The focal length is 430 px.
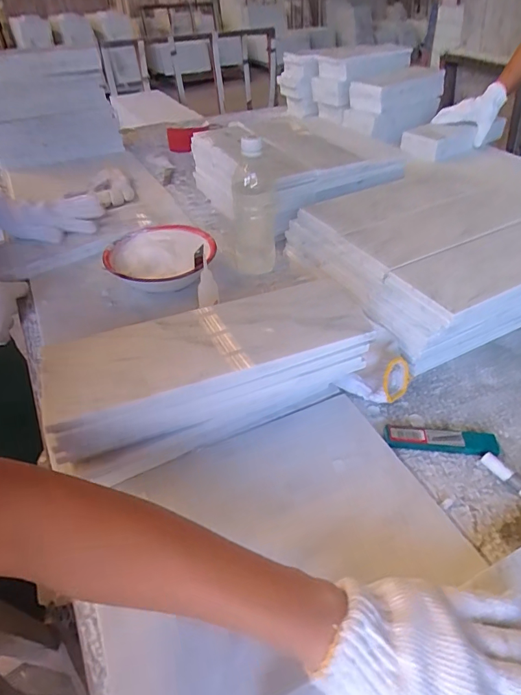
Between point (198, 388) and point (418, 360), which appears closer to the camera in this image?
point (198, 388)

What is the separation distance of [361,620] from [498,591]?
128 millimetres

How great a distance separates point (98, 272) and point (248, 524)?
1.563ft

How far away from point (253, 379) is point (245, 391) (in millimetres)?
17

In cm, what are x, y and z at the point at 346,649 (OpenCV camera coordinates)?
(5.1, 18.0, 25.9)

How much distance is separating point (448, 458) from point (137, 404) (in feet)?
1.06

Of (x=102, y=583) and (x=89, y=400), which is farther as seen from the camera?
(x=89, y=400)

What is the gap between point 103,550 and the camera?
271 mm

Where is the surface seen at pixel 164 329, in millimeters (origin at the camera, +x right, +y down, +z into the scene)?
(-95, -18, 430)

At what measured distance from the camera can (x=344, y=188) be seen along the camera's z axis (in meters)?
0.85

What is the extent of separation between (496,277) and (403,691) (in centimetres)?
44.8

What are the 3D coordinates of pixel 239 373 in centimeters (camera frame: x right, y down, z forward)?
(-1.9, 2.4, 39.2)

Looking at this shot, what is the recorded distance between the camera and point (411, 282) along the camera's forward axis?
21.02 inches

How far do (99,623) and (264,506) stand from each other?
16.3 cm

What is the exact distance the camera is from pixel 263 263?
74.5cm

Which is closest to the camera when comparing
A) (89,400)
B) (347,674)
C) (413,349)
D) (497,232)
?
(347,674)

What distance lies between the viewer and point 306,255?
70.9 cm

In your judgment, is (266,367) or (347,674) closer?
(347,674)

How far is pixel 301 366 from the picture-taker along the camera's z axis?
426 mm

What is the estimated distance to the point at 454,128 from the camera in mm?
1228

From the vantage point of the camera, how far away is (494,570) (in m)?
0.34

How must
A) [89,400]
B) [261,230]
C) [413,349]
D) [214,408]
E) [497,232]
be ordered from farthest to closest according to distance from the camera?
[261,230], [497,232], [413,349], [214,408], [89,400]

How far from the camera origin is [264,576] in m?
0.29
